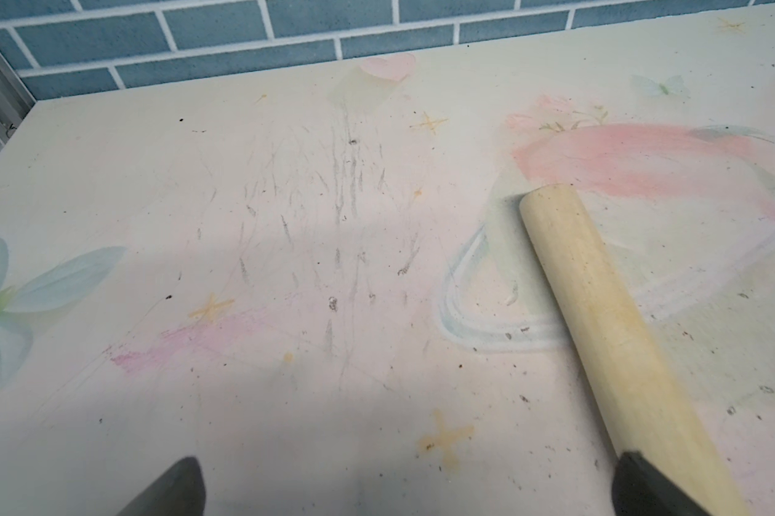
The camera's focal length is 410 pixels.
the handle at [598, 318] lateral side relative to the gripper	Right
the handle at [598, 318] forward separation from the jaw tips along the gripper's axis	8.6 cm
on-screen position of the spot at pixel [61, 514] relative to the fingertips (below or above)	Below
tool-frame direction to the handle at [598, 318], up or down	Down
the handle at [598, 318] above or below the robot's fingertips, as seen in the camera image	Above
